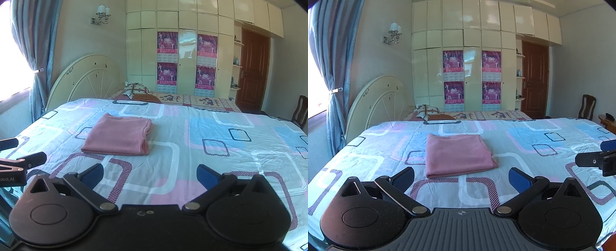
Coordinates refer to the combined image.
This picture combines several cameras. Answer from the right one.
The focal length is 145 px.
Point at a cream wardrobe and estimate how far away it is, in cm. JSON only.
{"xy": [472, 67], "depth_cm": 257.7}
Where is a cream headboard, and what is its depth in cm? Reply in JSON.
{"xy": [375, 104], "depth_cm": 121.7}
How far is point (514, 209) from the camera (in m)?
0.061
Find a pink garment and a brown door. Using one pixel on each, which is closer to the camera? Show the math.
Pink garment: pixel (458, 154), depth ~ 52.9 cm
Brown door: pixel (535, 81), depth ~ 320.1 cm
Compare the depths: 52.9 < 320.1
Closer: pink garment
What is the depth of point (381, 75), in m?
1.383
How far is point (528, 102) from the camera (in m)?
3.398
